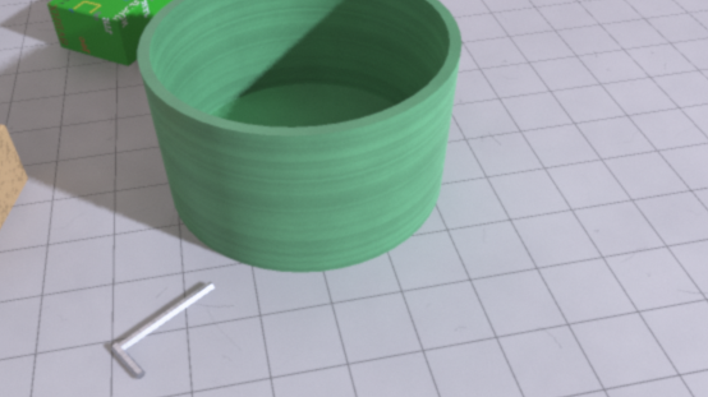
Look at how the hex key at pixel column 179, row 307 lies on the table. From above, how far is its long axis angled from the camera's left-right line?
46 deg
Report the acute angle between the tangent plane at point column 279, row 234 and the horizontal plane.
89 deg
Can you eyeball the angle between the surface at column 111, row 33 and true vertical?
0 deg
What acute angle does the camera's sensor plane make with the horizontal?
46 deg
